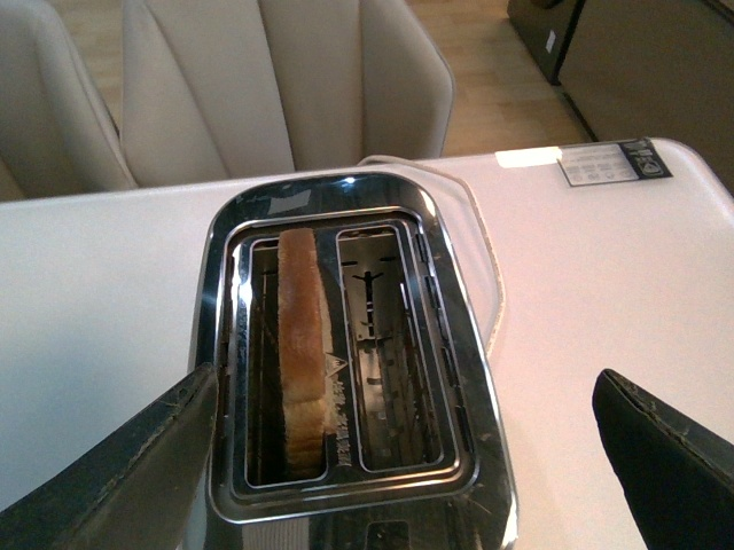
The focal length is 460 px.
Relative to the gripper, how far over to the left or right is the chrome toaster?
left by 1.9 cm
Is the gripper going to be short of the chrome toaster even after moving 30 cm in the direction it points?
no
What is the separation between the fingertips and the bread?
10.4 cm
